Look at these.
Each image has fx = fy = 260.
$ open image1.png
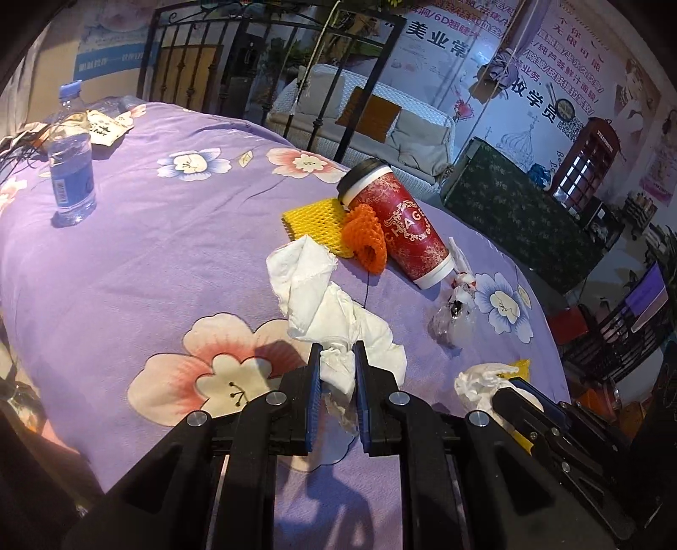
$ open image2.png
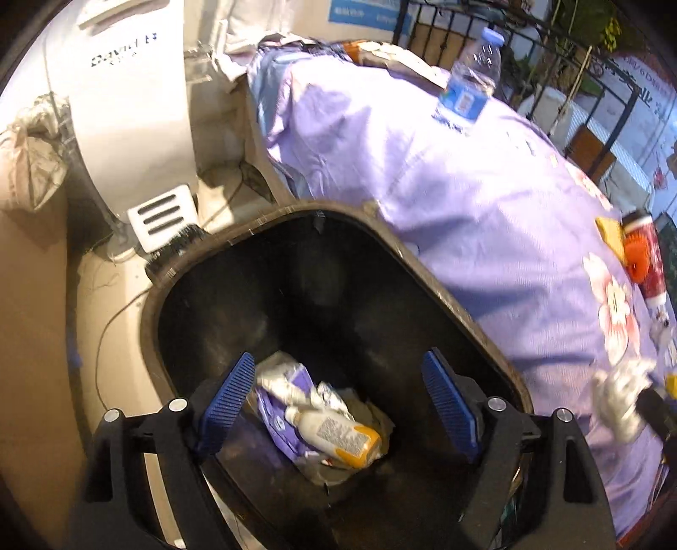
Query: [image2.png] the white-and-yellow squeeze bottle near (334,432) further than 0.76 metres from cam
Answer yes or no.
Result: No.
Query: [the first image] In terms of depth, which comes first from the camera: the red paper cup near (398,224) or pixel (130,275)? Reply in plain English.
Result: Of the red paper cup near (398,224) and pixel (130,275), the one in front from the camera's view is pixel (130,275).
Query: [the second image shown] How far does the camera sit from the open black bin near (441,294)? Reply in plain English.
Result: Looking through the camera, the open black bin near (441,294) is about 0.191 metres away.
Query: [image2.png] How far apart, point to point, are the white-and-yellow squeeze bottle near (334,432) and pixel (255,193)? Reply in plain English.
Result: Going straight from the white-and-yellow squeeze bottle near (334,432) to pixel (255,193) covers 1.057 metres.
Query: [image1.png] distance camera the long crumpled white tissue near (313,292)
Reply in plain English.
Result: The distance from the camera to the long crumpled white tissue near (313,292) is 0.125 metres.
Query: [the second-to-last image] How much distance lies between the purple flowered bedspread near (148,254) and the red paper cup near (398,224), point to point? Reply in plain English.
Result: The vector from the purple flowered bedspread near (148,254) to the red paper cup near (398,224) has a length of 0.285 metres.
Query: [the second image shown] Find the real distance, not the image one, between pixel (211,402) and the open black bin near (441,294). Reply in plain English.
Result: Measured in 3D, the distance from pixel (211,402) to the open black bin near (441,294) is 0.172 metres.
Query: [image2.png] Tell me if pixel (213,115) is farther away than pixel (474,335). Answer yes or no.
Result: Yes.
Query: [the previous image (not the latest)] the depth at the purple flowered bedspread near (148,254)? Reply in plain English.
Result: The depth of the purple flowered bedspread near (148,254) is 0.211 metres.
